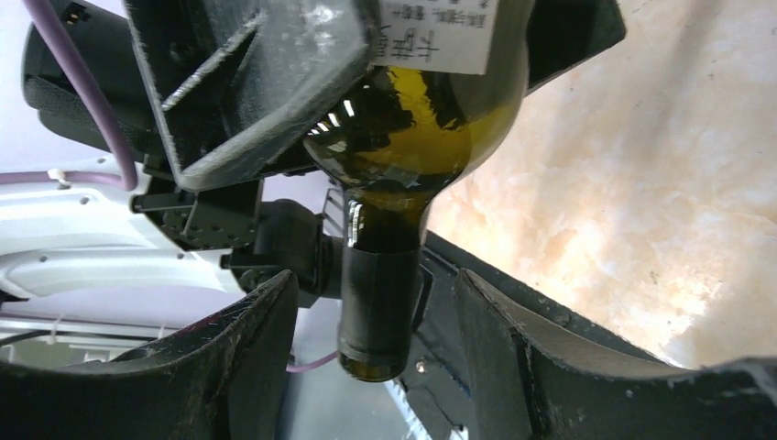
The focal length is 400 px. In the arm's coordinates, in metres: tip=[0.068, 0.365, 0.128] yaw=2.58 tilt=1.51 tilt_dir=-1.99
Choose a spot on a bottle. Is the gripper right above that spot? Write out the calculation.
Bottle: pixel (416, 126)
Where the gripper would land: (599, 317)
Gap right in the image ≈ 0.067 m, ignoring height (the point only appears left of the landing spot because of the viewpoint)
Gap up in the image ≈ 0.009 m
Image right, in the arm's axes = (cos(yaw), sin(yaw)) = (cos(2.58), sin(2.58)) = (-0.846, 0.533)
Image up, in the arm's axes = (-sin(yaw), cos(yaw)) = (-0.533, -0.846)
Move = gap right × image right + gap up × image up = 0.067 × (-0.846, 0.533) + 0.009 × (-0.533, -0.846) = (-0.061, 0.028) m
New position = tip + move = (0.068, 0.365) + (-0.061, 0.028) = (0.007, 0.393) m
Length of the move = √((-0.061)² + 0.028²) = 0.067 m
Lined up (within 0.02 m)? 0.067 ≥ 0.02, so no
